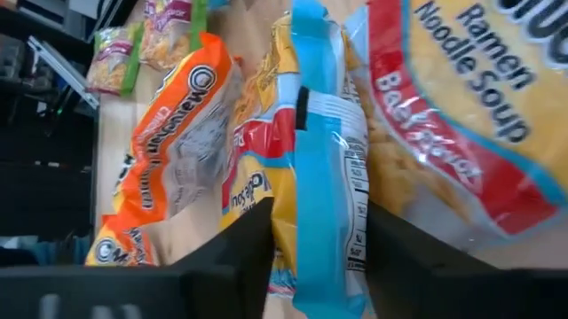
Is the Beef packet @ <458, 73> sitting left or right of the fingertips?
Right
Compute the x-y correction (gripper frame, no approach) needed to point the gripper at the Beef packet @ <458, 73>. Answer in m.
Right 0.051 metres / up 0.049 metres
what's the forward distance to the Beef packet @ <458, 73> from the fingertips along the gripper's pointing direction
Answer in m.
0.010 metres
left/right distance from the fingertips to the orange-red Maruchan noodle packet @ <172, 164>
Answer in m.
Left 0.082 metres
